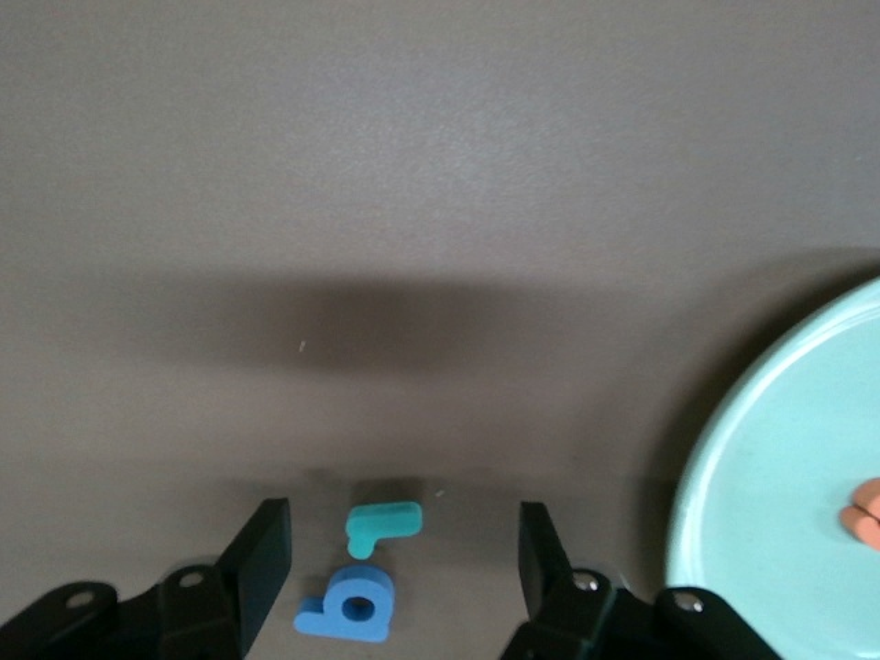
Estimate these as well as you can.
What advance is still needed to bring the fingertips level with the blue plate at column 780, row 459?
1.9 cm ahead.
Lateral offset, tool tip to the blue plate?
About 12.7 cm right.
